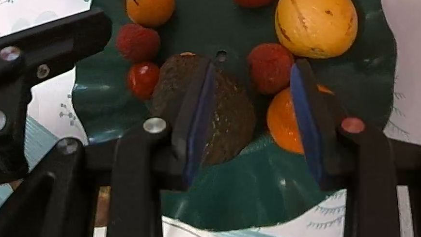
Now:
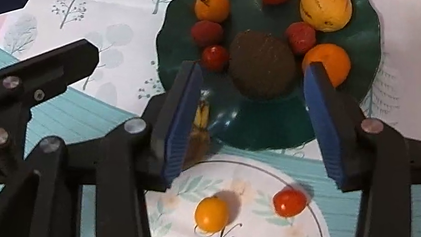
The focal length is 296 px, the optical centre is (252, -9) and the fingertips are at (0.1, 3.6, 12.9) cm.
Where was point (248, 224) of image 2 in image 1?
out of view
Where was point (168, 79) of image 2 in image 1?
[83, 108]
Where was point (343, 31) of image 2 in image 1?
[341, 58]
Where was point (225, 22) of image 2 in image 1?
[165, 28]
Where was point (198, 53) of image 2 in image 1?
[128, 69]
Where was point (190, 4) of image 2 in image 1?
out of view
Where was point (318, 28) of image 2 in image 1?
[300, 54]
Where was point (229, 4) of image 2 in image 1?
out of view
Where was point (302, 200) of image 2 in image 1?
out of view
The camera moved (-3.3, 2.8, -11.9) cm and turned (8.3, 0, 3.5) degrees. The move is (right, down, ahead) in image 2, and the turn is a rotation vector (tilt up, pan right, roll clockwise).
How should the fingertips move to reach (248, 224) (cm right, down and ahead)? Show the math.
In image 1: out of view, so can't triangulate
Depth by eye ≈ 21.5 cm
Right of the camera ≈ -0.4 cm
Down from the camera ≈ 21.8 cm
Offset = (right, down, depth) - fingertips = (-0.4, 21.8, 21.5) - (0.1, 3.6, 12.9) = (-0.5, 18.2, 8.6) cm
Between the fingers? no
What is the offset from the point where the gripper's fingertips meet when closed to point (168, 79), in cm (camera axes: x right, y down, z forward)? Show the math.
In image 1: (83, 108)
Lens distortion: too large to triangulate
Depth by eye ≈ 28.9 cm
Right of the camera ≈ -8.6 cm
Down from the camera ≈ 9.1 cm
Offset = (right, down, depth) - fingertips = (-8.6, 9.1, 28.9) - (0.1, 3.6, 12.9) = (-8.7, 5.5, 16.0) cm
Between the fingers? no
